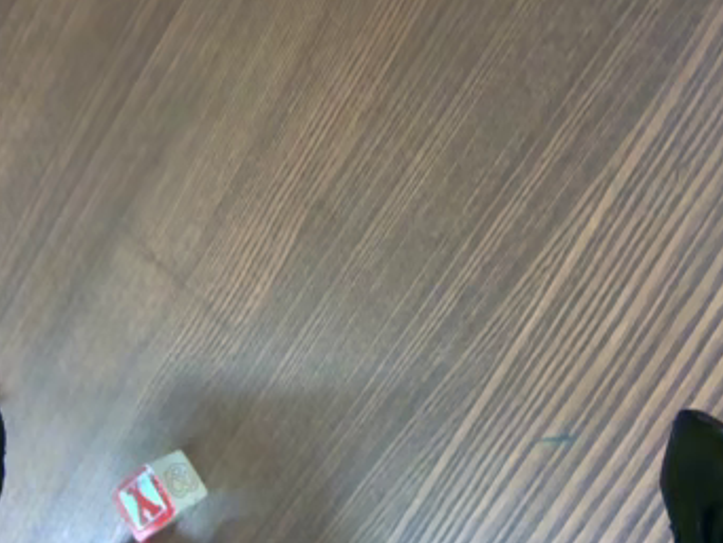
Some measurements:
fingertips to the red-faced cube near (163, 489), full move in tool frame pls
left: 91 millimeters, then down: 223 millimeters, then forward: 191 millimeters

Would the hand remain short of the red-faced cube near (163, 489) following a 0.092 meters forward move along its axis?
yes

